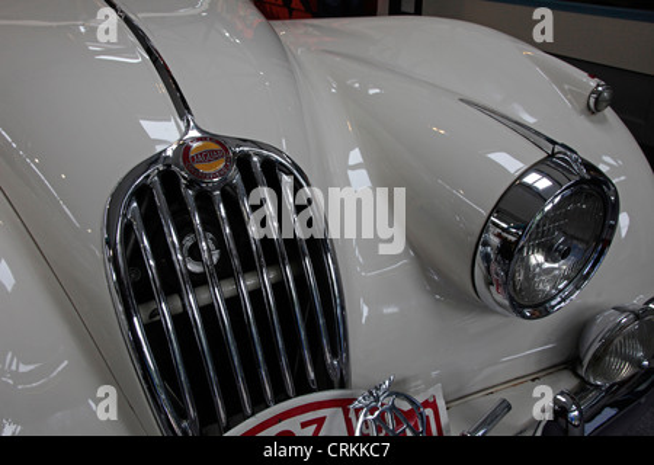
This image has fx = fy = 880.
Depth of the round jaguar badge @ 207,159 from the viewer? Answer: 37.5 inches
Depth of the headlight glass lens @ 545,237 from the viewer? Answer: 37.8 inches
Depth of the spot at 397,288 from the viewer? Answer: 40.8 inches
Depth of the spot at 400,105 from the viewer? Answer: 42.9 inches
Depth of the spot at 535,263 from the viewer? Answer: 38.0 inches
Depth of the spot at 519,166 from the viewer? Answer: 38.5 inches
